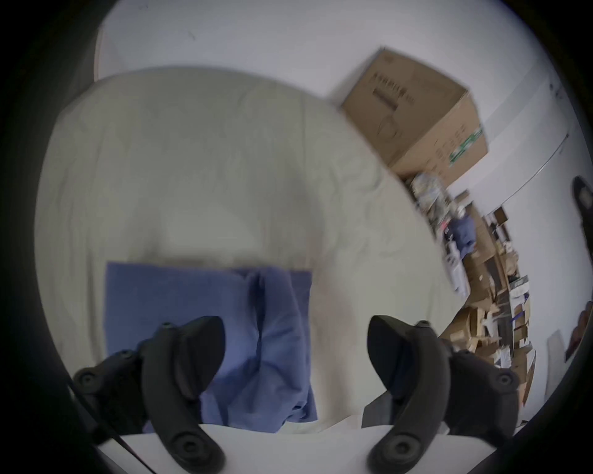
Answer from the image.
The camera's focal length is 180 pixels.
Q: how far away is the point at (447, 280) from the camera in this shot
Answer in a sentence.
A: The distance from the camera to the point at (447, 280) is 18.4 inches.
Q: Give the depth of the point at (288, 145) relative to the camera. Answer in a sentence.
A: From where the picture was taken, the point at (288, 145) is about 14.1 inches away.
Q: distance camera the point at (247, 147)
Answer in a sentence.
A: The camera is separated from the point at (247, 147) by 11.7 inches.
Q: What's the depth of the point at (175, 194) in this frame? Answer in a sentence.
A: The depth of the point at (175, 194) is 7.7 inches.
